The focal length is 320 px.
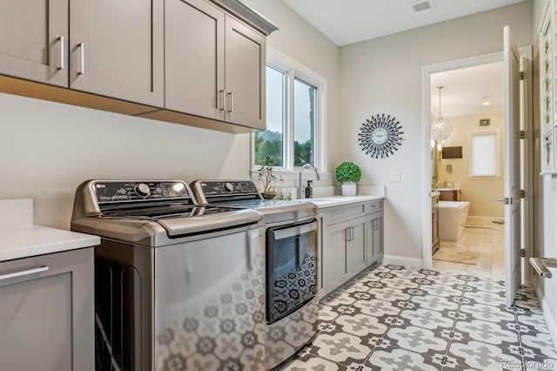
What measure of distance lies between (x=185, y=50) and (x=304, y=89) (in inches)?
85.4

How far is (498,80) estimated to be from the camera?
571 centimetres

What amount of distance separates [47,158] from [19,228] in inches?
14.8

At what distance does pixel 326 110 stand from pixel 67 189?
3059 millimetres

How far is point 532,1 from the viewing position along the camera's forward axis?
3160 mm

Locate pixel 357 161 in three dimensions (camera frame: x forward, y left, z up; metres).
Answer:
(4.20, -1.02, 0.31)

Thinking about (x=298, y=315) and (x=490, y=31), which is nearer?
(x=298, y=315)

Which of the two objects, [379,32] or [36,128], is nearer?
[36,128]

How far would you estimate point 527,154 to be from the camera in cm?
309

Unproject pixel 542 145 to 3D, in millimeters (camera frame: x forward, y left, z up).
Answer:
(2441, -1999, 306)

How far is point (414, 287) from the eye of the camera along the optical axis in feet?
10.2

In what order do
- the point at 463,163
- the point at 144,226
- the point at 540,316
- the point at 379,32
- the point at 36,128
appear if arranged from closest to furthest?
the point at 144,226
the point at 36,128
the point at 540,316
the point at 379,32
the point at 463,163

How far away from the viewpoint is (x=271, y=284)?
68.4 inches

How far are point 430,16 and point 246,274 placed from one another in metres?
3.52

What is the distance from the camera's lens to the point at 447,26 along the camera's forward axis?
3.62m

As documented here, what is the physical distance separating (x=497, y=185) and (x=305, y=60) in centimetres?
708

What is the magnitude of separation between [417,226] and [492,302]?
3.91 ft

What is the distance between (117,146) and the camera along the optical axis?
1803 millimetres

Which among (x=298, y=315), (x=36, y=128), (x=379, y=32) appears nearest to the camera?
(x=36, y=128)

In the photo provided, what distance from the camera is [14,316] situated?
0.89 meters

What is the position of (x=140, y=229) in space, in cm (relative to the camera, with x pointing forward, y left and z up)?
(118, 51, -16)

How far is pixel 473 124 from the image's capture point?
27.7 feet

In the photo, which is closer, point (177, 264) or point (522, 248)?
point (177, 264)
